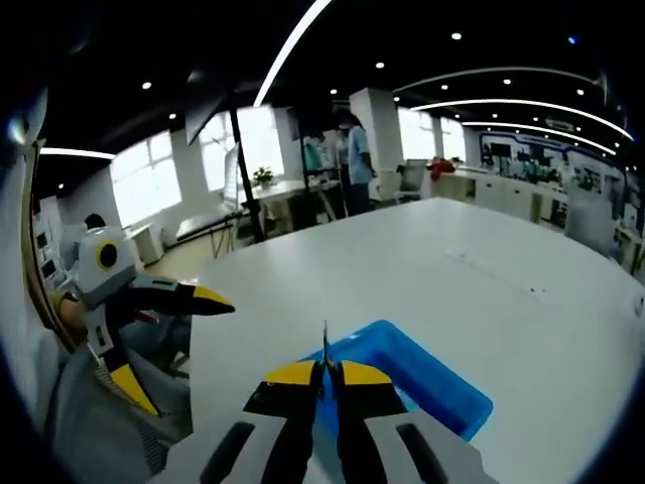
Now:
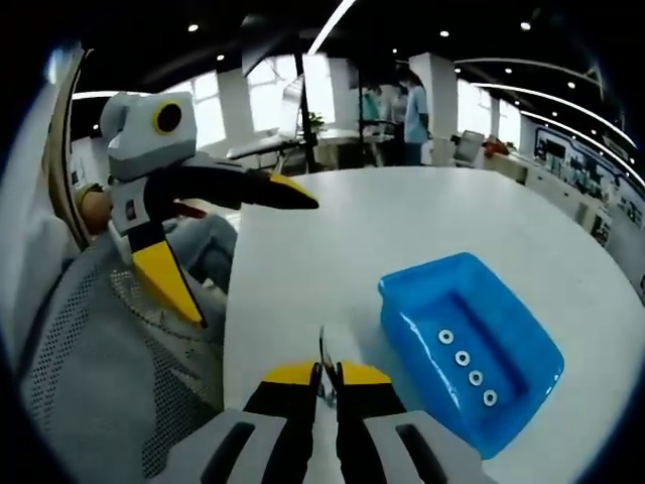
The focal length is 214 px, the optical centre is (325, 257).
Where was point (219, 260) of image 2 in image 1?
[186, 332]
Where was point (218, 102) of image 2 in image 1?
[172, 163]
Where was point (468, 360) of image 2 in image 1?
hidden
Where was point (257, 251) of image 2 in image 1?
[209, 335]
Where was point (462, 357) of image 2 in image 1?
hidden
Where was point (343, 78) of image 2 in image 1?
[286, 128]
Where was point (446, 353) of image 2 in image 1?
hidden
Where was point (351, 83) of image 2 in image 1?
[293, 134]
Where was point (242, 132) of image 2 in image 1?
[197, 193]
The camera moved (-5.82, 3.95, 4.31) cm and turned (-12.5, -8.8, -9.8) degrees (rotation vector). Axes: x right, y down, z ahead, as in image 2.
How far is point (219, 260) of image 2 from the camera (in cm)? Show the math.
Match in image 1: (186, 332)
Lens distortion: too large to triangulate
Estimated depth ~ 71.9 cm
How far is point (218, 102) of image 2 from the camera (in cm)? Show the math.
Match in image 1: (172, 163)
Lens distortion: too large to triangulate
Estimated depth ~ 290.6 cm
